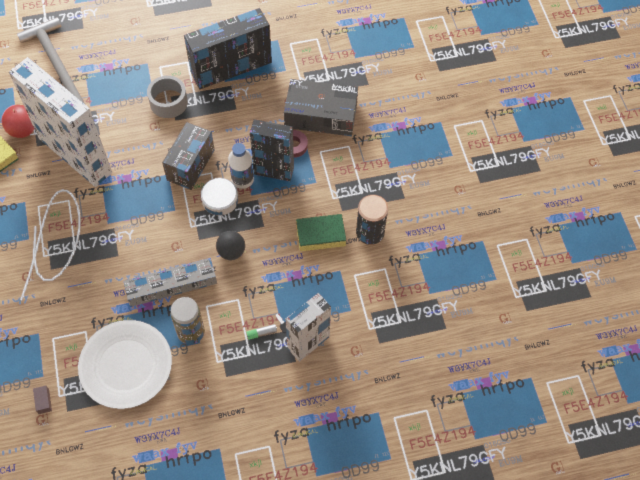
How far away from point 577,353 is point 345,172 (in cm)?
67.6

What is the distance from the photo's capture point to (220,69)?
231.3 centimetres

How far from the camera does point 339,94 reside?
226.2 centimetres

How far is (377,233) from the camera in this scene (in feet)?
6.887

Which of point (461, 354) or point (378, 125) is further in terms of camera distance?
point (378, 125)

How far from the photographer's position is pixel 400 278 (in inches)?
83.08

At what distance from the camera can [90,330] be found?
2.045 meters

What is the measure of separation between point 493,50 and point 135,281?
3.574 ft

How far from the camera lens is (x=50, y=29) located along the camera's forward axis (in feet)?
7.905

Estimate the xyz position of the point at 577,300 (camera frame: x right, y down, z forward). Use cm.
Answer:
(57.5, 13.5, 208.9)

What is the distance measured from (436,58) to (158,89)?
0.709 metres

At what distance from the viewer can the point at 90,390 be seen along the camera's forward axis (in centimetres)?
196.9

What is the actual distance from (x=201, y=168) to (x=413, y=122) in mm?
532

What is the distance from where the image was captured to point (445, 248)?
7.041 feet

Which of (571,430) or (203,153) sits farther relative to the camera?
(203,153)

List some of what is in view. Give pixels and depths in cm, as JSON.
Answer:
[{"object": "plate", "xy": [124, 364], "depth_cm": 200.6}, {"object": "box", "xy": [170, 282], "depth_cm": 205.7}]

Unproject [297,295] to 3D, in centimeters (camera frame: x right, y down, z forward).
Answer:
(-5.0, 12.4, 208.8)

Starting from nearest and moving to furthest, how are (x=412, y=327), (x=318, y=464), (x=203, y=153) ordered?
(x=318, y=464)
(x=412, y=327)
(x=203, y=153)
